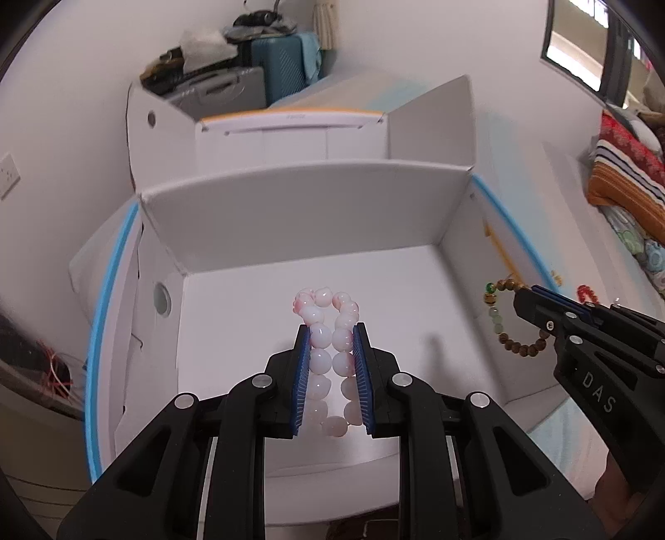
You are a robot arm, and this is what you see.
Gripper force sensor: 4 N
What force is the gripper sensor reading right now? 4 N
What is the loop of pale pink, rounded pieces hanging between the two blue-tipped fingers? A beaded bracelet
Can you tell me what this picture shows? A black gripper holds a pale pink beaded bracelet over an open white box, while another gripper on the right holds a brown beaded one, with luggage and striped fabric in the background.
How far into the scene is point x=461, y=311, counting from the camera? approx. 26.0 centimeters
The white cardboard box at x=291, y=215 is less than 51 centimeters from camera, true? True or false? true
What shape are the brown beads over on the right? The brown beads are round, like little balls.
